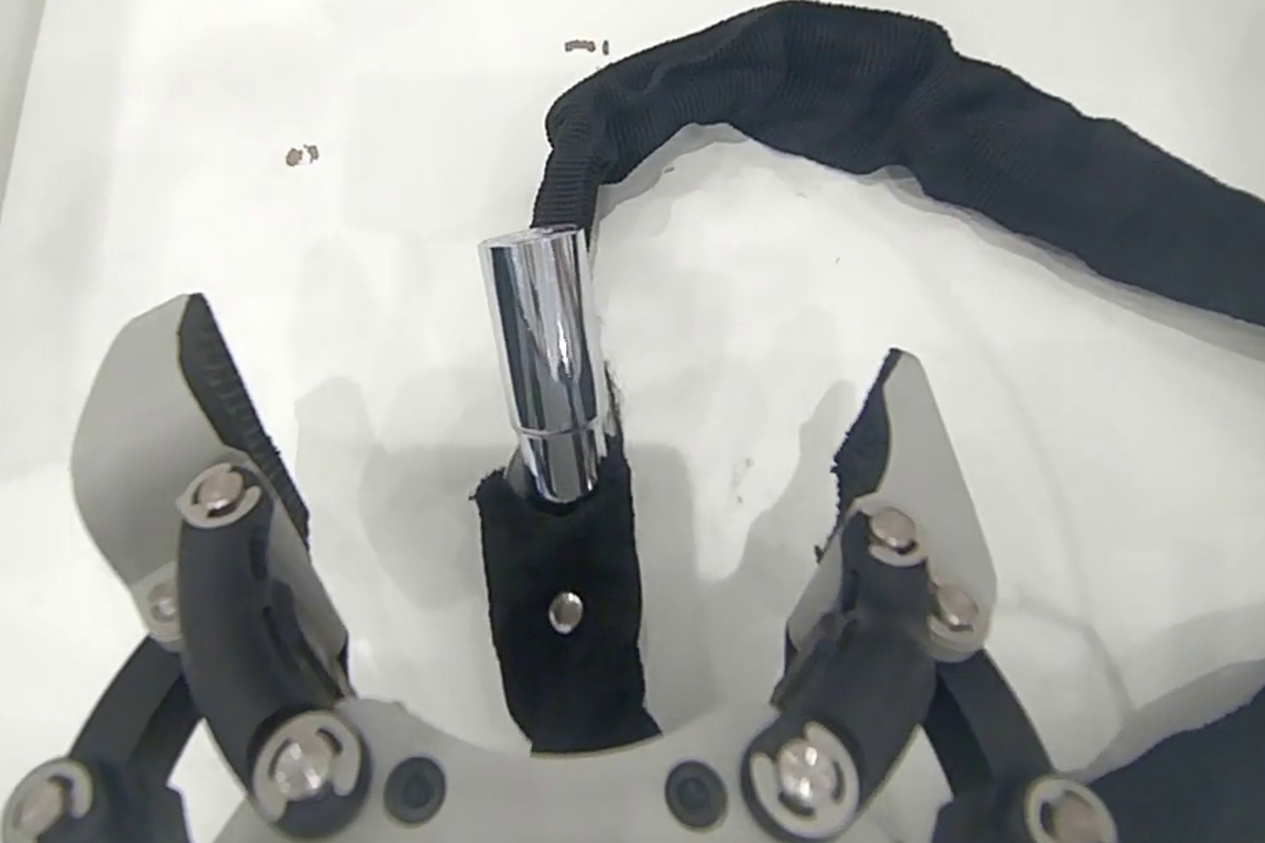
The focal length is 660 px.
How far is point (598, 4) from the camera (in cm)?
17.6
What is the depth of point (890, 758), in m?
0.06
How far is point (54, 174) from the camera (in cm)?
18.4
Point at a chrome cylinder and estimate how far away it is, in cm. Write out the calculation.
Location: (539, 273)
Opposite edges: (530, 231), (572, 502)
Span in the image = √((572 − 530)² + (502 − 231)²) = 274 px
Actual span ≈ 4.8 cm
Depth = focal length × actual span / span in the image = 660 × 4.8 / 274 = 11.6 cm
